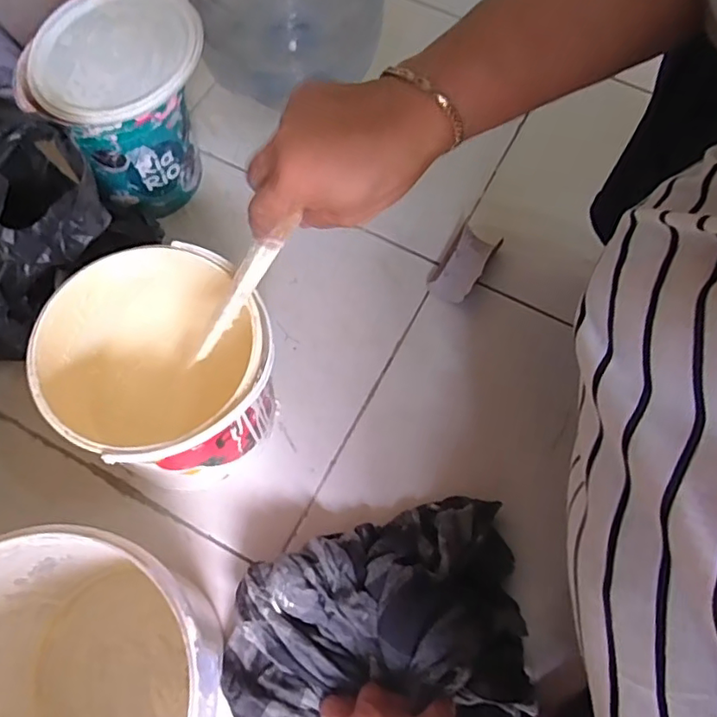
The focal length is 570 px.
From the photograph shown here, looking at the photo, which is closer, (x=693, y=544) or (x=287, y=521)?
(x=693, y=544)

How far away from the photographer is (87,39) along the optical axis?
56.3cm

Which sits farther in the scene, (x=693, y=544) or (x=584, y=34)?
(x=584, y=34)

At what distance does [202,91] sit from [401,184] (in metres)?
0.542

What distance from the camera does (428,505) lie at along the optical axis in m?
0.562

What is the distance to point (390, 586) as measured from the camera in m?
0.494

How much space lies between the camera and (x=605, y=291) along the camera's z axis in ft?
0.965

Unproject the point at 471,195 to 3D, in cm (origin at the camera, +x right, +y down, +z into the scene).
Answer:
(14.0, -20.2, 71.5)

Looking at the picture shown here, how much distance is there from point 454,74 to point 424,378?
0.366 meters

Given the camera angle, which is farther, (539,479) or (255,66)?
(255,66)

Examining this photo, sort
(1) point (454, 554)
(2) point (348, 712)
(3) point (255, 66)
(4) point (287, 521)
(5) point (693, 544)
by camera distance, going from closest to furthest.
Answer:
1. (5) point (693, 544)
2. (2) point (348, 712)
3. (1) point (454, 554)
4. (4) point (287, 521)
5. (3) point (255, 66)

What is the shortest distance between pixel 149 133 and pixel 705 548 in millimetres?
575

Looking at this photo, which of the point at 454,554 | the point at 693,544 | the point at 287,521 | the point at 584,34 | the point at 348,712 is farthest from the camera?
the point at 287,521

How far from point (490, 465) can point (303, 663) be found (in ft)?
0.865

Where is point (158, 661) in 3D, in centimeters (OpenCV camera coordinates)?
(-18.1, 27.5, 51.4)

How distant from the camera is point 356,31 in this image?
2.225 feet

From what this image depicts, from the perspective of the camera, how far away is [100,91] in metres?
0.539

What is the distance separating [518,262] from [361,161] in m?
0.412

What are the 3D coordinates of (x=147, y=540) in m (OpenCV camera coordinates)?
(-0.206, 0.178, 0.555)

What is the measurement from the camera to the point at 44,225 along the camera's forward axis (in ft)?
1.570

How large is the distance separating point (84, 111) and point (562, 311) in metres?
0.536

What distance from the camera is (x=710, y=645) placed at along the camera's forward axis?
0.189 metres

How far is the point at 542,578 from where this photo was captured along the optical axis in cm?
55.0
